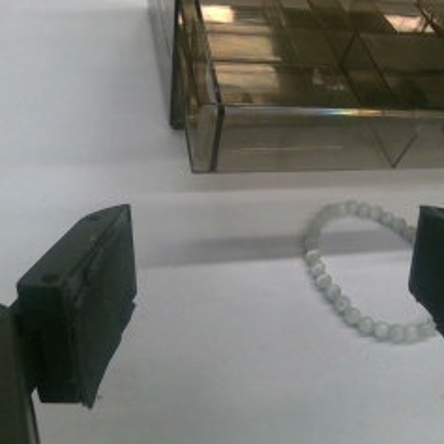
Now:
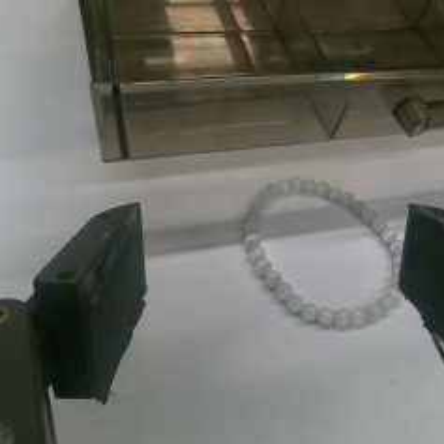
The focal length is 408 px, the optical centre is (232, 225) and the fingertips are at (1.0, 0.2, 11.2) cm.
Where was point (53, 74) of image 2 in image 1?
[128, 89]
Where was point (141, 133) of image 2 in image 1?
[225, 150]
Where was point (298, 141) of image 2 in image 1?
[361, 168]
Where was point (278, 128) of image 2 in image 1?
[344, 154]
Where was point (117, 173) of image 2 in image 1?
[191, 184]
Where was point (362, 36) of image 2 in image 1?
[419, 76]
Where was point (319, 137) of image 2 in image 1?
[381, 166]
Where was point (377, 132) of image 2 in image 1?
[437, 164]
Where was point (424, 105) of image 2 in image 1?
out of view
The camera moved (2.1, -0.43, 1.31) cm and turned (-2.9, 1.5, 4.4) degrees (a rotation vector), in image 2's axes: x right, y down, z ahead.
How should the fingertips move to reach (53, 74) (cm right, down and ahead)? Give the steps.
Same point in image 1: (128, 89)
Lens distortion: small
Corrected for the turn = (128, 89) rotated by (2.9, -1.5, -4.4) degrees = (103, 74)
Parallax in x = 103 - 53 = 50 px
Pixels from centre = 103 - 232 = -129 px
Depth = (focal length × move right - pixels from centre × move ahead) / parallax = (408 × 2.1 - (-129) × 1.31) / 50 = (856.8 - (-168.99)) / 50 = 1025.79 / 50 = 20.5 cm
Right of the camera = (x - centre x) × depth / focal length = (53 - 232) × 20.5 / 408 = -9.0 cm
Down from the camera = (y - centre y) × depth / focal length = (74 - 225) × 20.5 / 408 = -7.6 cm
From the fingertips = (right, down, depth) - fingertips = (-9.0, -7.6, 20.5) - (1.0, 0.2, 11.2) = (-10.0, -7.8, 9.3) cm
Is that point where the fingertips would close? no
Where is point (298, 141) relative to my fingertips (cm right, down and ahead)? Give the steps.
Same point in image 1: (361, 168)
Lens distortion: small
Corrected for the turn = (361, 168) rotated by (2.9, -1.5, -4.4) degrees = (345, 138)
Parallax in x = 345 - 298 = 47 px
Pixels from centre = 345 - 232 = 113 px
Depth = (focal length × move right - pixels from centre × move ahead) / parallax = (408 × 2.1 - 113 × 1.31) / 47 = (856.8 - 148.03) / 47 = 708.77 / 47 = 15.1 cm
Right of the camera = (x - centre x) × depth / focal length = (298 - 232) × 15.1 / 408 = 2.4 cm
Down from the camera = (y - centre y) × depth / focal length = (141 - 225) × 15.1 / 408 = -3.1 cm
From the fingertips = (right, down, depth) - fingertips = (2.4, -3.1, 15.1) - (1.0, 0.2, 11.2) = (1.4, -3.3, 3.9) cm
Is that point where the fingertips would close? no
